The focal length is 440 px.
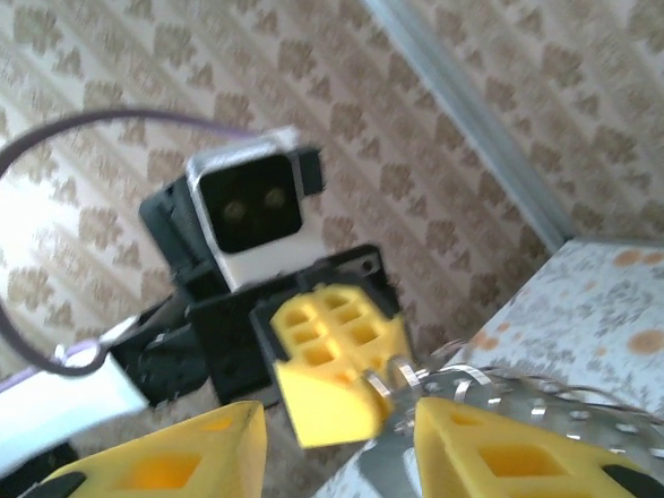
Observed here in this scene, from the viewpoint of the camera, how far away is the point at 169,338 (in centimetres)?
28.0

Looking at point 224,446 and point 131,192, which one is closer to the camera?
point 224,446

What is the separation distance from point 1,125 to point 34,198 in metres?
0.12

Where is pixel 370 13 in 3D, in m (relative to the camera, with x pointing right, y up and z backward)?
(0.067, 0.410, -0.766)

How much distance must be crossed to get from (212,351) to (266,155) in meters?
0.09

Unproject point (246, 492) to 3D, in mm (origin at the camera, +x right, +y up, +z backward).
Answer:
(-15, -43, -77)

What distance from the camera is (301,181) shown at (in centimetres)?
19.6

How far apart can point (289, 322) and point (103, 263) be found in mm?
639

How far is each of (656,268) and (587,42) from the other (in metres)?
0.32

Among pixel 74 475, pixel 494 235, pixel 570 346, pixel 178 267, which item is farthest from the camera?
pixel 494 235

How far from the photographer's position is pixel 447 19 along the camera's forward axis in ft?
2.27

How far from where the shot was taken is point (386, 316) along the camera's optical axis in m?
0.17

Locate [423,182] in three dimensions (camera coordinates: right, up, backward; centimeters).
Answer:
(16.8, 12.1, -81.0)

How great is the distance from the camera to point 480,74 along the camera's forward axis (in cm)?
72.9

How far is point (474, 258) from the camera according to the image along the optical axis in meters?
0.84

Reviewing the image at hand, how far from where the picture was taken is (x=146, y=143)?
2.328 ft

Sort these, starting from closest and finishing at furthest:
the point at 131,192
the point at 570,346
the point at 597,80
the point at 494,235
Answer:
1. the point at 597,80
2. the point at 570,346
3. the point at 131,192
4. the point at 494,235

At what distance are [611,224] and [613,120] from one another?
226mm

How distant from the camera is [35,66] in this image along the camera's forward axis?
0.67 meters

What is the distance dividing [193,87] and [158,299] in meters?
0.35

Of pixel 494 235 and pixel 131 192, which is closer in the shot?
pixel 131 192

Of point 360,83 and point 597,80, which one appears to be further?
point 360,83

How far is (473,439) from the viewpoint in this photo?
0.07 m
